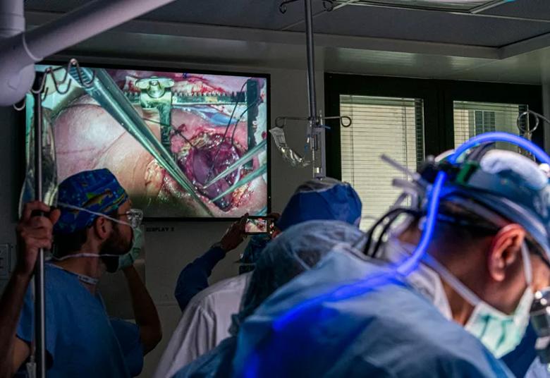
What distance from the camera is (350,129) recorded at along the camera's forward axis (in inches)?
192

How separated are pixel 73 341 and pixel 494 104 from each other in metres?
3.60

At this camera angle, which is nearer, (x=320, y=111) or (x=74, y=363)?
(x=74, y=363)

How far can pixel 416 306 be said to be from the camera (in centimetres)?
95

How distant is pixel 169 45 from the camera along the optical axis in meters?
4.02

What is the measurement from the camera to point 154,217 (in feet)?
14.0

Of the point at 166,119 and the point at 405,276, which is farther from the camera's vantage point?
the point at 166,119

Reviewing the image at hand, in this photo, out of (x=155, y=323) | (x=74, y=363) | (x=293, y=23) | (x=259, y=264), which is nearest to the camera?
(x=259, y=264)

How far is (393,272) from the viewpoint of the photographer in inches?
40.4

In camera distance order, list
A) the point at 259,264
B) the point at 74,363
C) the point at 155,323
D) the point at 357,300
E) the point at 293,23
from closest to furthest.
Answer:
the point at 357,300 → the point at 259,264 → the point at 74,363 → the point at 155,323 → the point at 293,23

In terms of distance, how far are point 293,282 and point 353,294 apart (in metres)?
0.09

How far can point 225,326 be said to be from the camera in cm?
239

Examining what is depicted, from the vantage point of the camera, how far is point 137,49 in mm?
4121

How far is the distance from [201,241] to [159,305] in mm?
390

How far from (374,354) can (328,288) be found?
109mm

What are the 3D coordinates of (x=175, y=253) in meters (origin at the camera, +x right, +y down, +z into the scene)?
(-0.51, 0.33, 4.40)

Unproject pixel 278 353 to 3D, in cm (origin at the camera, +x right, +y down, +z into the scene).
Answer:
(0, 19, 98)

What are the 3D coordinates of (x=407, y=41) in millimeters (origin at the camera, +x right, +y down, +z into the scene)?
(657, -731, 4234)

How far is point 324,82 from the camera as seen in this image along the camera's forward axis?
4.77 meters

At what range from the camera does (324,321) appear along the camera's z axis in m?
0.96

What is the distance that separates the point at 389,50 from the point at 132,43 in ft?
4.12

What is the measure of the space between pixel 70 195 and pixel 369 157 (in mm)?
2651

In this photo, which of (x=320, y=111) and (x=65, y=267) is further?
(x=320, y=111)
